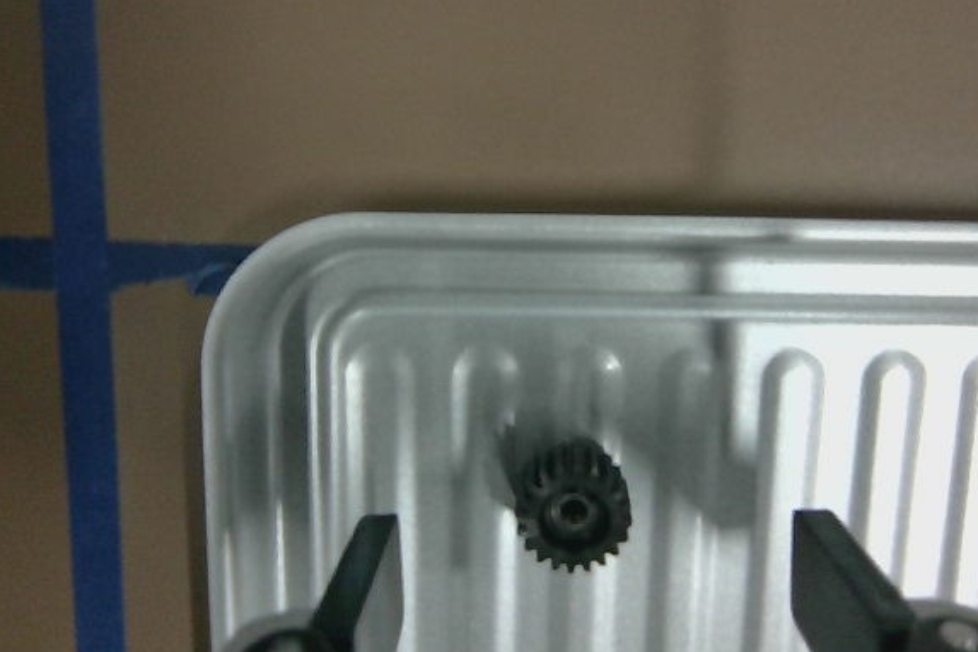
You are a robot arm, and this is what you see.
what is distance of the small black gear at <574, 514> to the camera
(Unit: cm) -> That's 14.8 cm.
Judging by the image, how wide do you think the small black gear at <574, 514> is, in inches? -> Best guess: 0.8 in.
